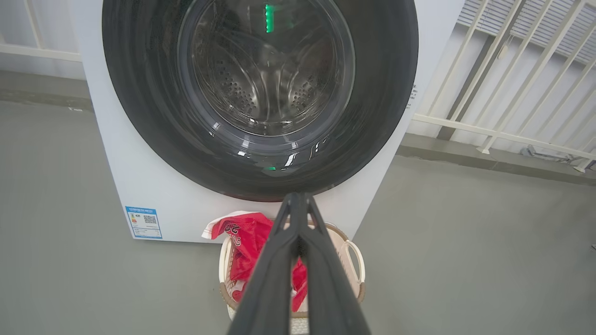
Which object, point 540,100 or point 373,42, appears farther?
point 540,100

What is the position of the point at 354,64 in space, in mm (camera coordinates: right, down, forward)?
(93, -163, 375)

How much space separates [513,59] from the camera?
1258mm

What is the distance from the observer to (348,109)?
1.353ft

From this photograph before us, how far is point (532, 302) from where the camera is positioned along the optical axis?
0.63 metres

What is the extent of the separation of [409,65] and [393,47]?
3.9 centimetres

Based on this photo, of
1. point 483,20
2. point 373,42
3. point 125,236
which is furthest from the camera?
point 483,20

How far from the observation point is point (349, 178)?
51.9cm

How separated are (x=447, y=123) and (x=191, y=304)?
166.8 centimetres

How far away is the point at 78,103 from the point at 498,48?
221.5cm

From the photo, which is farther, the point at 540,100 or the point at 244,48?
the point at 540,100

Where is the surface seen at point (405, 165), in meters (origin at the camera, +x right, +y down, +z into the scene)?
(0.597, 0.017, 1.261)

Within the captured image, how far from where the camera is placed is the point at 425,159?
140.9cm

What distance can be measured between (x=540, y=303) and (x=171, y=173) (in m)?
1.08

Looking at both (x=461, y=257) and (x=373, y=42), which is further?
(x=461, y=257)

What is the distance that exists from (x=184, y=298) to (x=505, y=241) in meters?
1.12

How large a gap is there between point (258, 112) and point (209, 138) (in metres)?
0.11

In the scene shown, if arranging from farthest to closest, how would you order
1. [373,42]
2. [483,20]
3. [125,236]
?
1. [483,20]
2. [125,236]
3. [373,42]

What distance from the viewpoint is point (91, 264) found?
1.642ft

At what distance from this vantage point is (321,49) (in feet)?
1.24

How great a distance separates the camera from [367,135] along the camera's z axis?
421 millimetres

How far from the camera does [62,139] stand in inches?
33.52

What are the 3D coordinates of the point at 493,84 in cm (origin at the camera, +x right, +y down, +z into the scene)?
(121.8, -49.0, 137.2)
